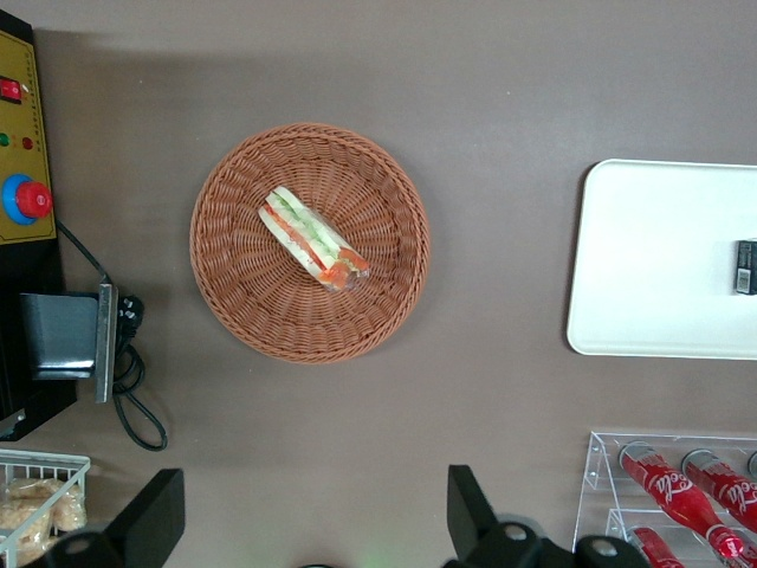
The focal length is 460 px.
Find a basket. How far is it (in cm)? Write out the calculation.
Location: (256, 289)
Opposite edges: (309, 123), (309, 362)
Size in the image = 362 - 123 = 239 px
Actual size ~ 29.3 cm
Depth = focal length * actual size / size in the image = 460 * 29.3 / 239 = 56.4 cm
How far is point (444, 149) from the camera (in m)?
0.594
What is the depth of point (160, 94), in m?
0.577
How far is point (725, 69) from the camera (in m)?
0.578
